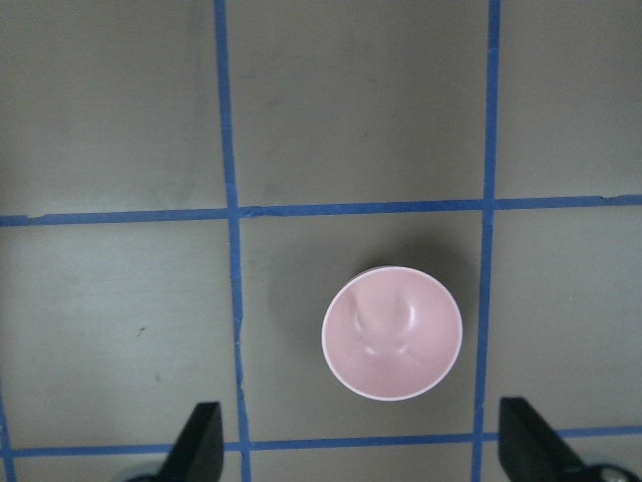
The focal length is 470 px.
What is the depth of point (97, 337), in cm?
44.9
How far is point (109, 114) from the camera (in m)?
0.413
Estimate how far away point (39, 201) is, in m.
0.425
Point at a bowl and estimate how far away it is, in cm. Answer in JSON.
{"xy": [391, 330], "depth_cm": 44.6}
